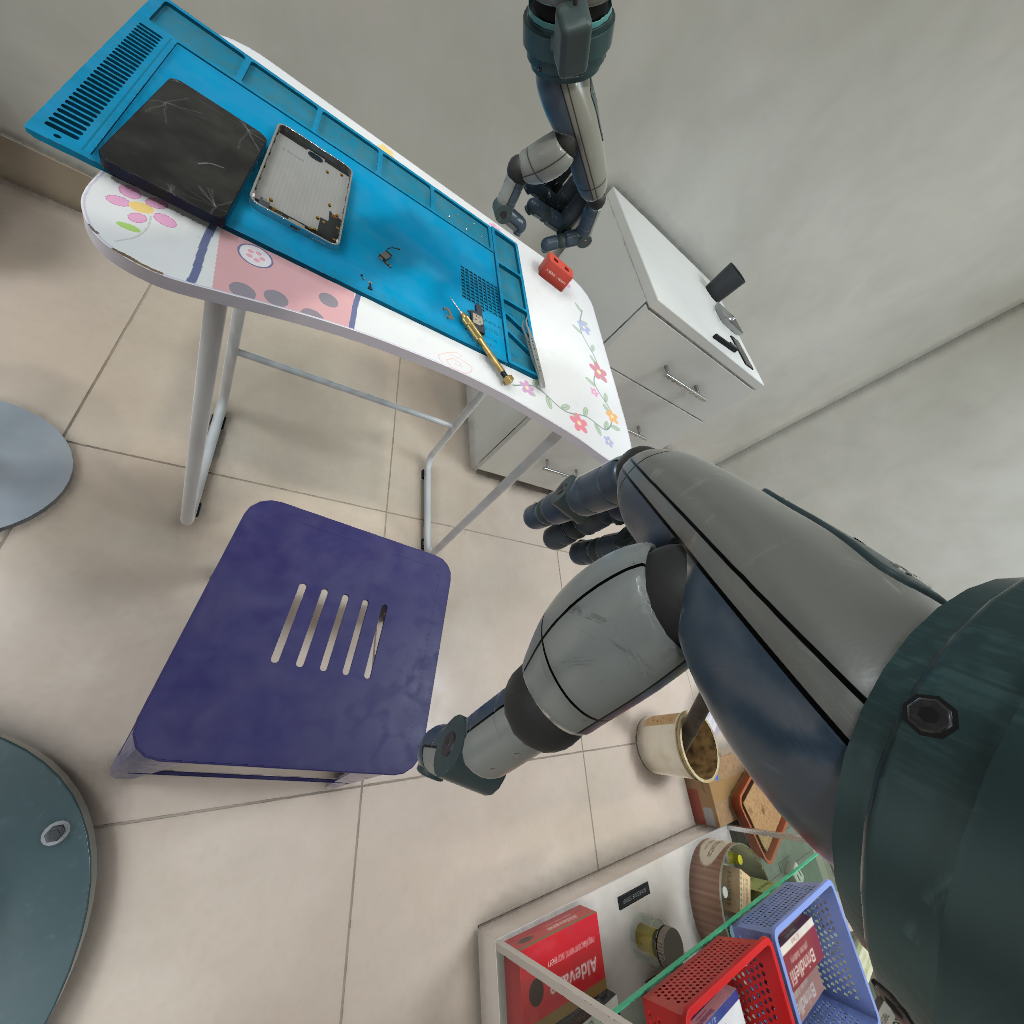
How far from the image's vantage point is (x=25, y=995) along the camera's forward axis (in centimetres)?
45.4

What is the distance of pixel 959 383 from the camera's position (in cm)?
149.2

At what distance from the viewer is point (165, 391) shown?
0.847 meters

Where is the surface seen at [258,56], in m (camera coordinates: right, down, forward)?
(-0.297, -0.535, 0.460)

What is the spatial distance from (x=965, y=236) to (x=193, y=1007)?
241.5cm

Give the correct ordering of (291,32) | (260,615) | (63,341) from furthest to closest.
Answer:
(63,341) → (291,32) → (260,615)

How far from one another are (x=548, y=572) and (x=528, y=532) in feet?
0.485

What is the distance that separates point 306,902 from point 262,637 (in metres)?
0.570

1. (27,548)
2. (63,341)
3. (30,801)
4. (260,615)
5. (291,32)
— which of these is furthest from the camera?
(63,341)

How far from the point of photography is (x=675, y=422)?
1123mm

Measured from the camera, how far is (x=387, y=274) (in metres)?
0.428

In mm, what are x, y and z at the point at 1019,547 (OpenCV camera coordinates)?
(1690, 118, 1305)

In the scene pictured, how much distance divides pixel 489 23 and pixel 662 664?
44.09 inches

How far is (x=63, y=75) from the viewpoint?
0.720m

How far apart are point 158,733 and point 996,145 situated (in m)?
1.954

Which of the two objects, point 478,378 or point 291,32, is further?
point 291,32

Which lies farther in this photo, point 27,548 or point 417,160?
point 417,160

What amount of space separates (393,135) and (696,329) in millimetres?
769

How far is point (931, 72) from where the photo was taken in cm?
83.0

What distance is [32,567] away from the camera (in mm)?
627

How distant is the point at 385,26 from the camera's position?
705mm

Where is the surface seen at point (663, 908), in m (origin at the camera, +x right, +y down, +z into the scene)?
(0.368, 0.962, 0.951)

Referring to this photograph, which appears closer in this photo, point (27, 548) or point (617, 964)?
point (27, 548)
